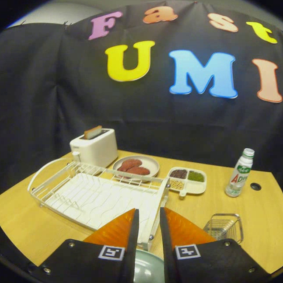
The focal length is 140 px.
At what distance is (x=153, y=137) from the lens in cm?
80.1

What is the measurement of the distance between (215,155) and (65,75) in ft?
3.846

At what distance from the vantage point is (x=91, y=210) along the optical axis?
0.362m

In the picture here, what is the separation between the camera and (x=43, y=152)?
848mm

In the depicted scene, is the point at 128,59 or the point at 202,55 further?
the point at 128,59

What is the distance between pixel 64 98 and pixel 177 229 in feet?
3.507

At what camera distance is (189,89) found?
25.67 inches

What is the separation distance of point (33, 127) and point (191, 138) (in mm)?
991

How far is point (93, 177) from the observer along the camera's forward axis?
0.532 m

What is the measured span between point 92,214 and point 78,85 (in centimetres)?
89.3

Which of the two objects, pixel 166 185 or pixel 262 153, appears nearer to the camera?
pixel 166 185

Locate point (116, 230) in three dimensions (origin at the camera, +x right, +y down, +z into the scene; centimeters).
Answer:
(-2.1, 7.8, 8.9)

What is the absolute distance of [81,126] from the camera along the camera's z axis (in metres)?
0.909

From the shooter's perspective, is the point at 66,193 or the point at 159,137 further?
the point at 159,137

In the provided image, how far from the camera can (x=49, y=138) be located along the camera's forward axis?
2.891 ft

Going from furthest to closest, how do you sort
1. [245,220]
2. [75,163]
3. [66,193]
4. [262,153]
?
[262,153], [75,163], [66,193], [245,220]

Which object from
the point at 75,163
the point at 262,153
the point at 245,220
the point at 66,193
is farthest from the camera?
the point at 262,153

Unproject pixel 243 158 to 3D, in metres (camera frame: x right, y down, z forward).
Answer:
(0.316, 0.052, 0.363)

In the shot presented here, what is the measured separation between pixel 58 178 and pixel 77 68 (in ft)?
2.679

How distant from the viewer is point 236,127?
0.622 meters

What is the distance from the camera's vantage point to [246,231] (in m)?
0.239

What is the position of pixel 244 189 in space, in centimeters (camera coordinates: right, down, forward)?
(40.6, 21.1, 42.6)

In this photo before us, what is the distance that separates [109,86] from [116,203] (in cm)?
72.1
